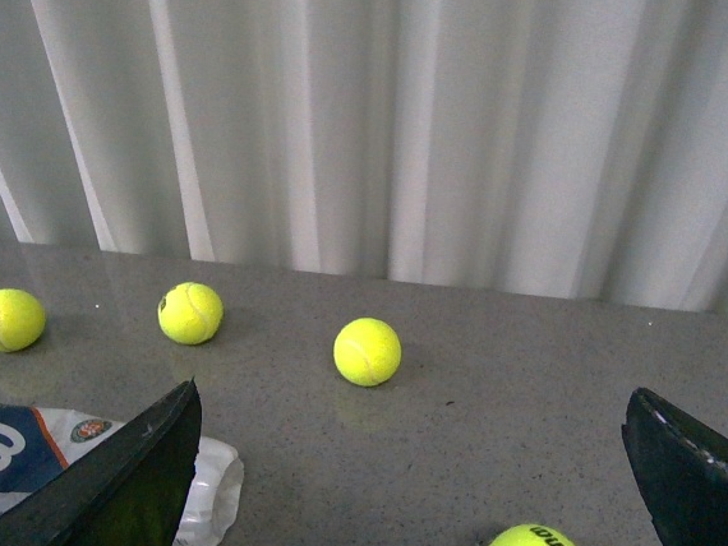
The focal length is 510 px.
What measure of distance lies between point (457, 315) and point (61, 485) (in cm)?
58.2

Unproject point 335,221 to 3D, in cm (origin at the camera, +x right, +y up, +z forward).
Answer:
(-3.8, 6.9, 68.2)

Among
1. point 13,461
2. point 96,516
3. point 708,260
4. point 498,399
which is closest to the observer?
point 96,516

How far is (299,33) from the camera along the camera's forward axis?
553 mm

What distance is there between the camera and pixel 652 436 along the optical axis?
90 mm

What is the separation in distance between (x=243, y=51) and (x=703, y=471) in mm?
629

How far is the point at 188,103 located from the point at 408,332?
14.72 inches

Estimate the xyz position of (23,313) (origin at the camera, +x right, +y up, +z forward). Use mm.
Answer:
(-361, -43, 533)

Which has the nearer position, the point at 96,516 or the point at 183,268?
the point at 96,516

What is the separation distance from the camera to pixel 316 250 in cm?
70.2

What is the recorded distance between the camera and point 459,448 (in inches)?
17.51

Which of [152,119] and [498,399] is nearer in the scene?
[498,399]

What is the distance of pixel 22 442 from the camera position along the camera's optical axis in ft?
1.18

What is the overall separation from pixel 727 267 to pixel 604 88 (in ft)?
0.97

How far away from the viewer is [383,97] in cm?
60.5

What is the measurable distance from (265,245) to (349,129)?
0.22m

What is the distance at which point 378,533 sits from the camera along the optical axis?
1.221ft

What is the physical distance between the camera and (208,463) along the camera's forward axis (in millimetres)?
337

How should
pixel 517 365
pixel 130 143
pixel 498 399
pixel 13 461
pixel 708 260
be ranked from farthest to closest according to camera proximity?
pixel 130 143 → pixel 708 260 → pixel 517 365 → pixel 498 399 → pixel 13 461

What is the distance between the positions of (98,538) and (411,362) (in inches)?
19.30

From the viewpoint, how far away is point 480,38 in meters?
0.55

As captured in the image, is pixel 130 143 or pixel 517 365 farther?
pixel 130 143

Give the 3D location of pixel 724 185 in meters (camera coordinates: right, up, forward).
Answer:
(0.407, 0.099, 0.571)
